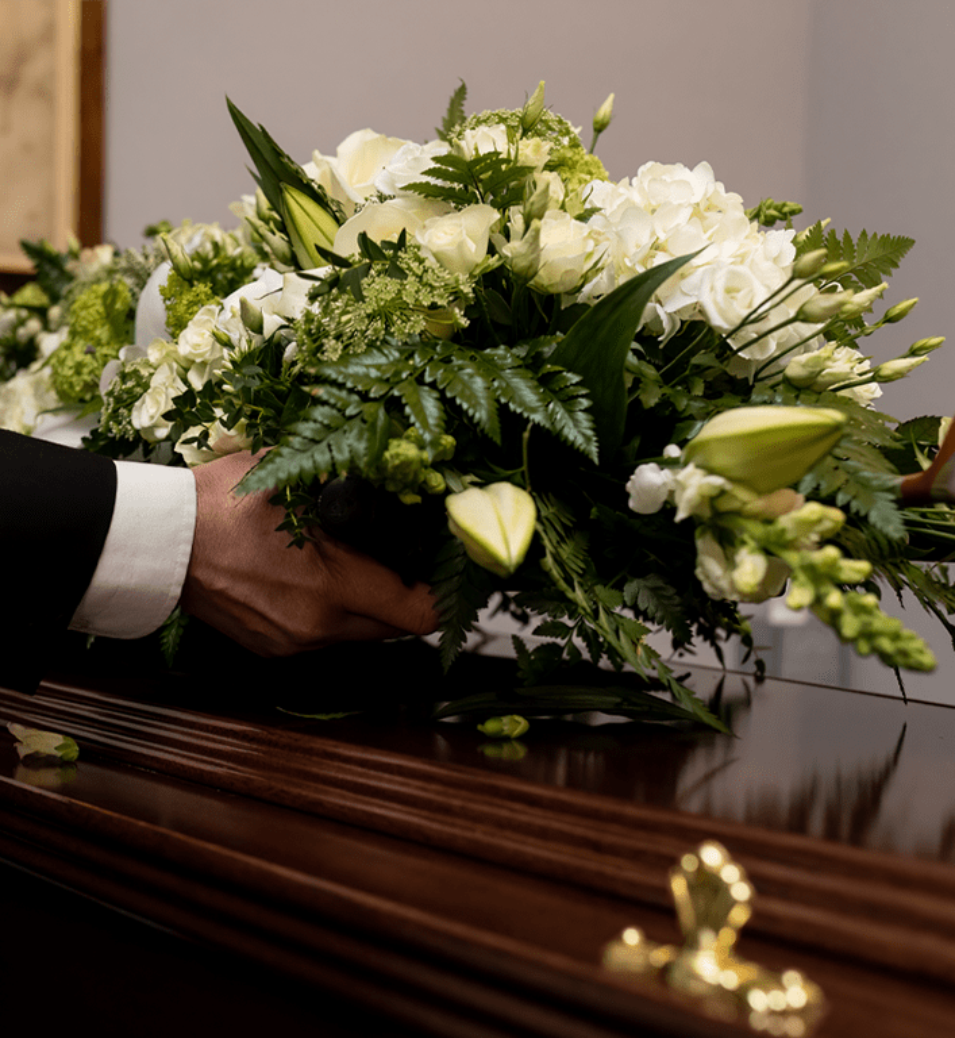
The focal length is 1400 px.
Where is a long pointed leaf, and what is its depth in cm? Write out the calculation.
Location: (609, 348)
Opposite edges: (604, 458), (634, 277)
Size in the image = √((634 - 604)² + (458 - 277)²) = 183 px
True size ≈ 8.2 cm
Depth = focal length × true size / size in the image = 1400 × 8.2 / 183 = 62.7 cm
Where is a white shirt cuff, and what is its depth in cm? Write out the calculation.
Location: (141, 553)
Opposite edges: (114, 637), (169, 468)
Size in the image = √((169 - 114)² + (637 - 468)²) = 178 px
True size ≈ 8.7 cm
Depth = focal length × true size / size in the image = 1400 × 8.7 / 178 = 68.4 cm
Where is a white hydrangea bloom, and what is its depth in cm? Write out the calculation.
Location: (713, 270)
Opposite edges: (595, 181), (805, 338)
Size in the image = √((805 - 595)² + (338 - 181)²) = 262 px
True size ≈ 12.4 cm
Depth = focal length × true size / size in the image = 1400 × 12.4 / 262 = 66.3 cm
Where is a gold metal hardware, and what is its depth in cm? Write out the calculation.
Location: (715, 952)
Opposite edges: (672, 871), (804, 1035)
Size in the image = √((804 - 672)² + (1035 - 871)²) = 211 px
True size ≈ 6.7 cm
Depth = focal length × true size / size in the image = 1400 × 6.7 / 211 = 44.5 cm
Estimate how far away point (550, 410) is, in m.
0.613
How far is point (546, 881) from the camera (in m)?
0.493
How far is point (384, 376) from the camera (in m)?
0.604
